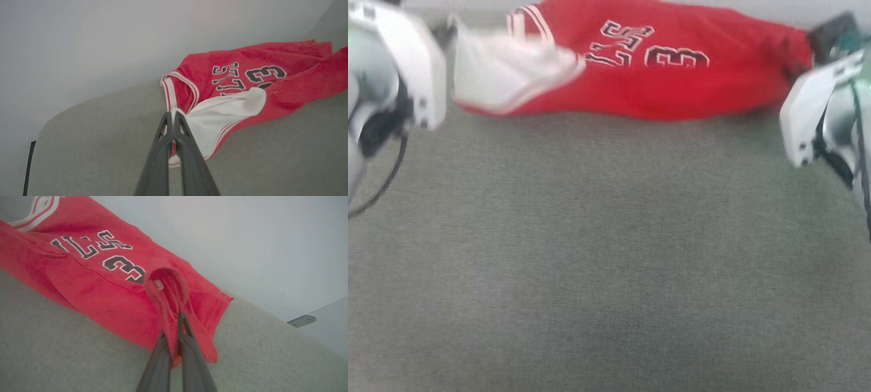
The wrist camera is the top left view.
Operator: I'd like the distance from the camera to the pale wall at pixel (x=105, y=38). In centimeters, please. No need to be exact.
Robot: 34 cm.
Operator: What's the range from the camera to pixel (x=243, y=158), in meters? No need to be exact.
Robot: 0.24 m.
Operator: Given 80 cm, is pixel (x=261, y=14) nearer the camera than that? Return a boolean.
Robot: True
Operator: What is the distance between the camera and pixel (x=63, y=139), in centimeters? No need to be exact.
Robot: 29 cm.
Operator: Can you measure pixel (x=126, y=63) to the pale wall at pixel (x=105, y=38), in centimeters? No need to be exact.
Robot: 9 cm.
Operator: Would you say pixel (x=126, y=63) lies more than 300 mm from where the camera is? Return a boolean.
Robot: True
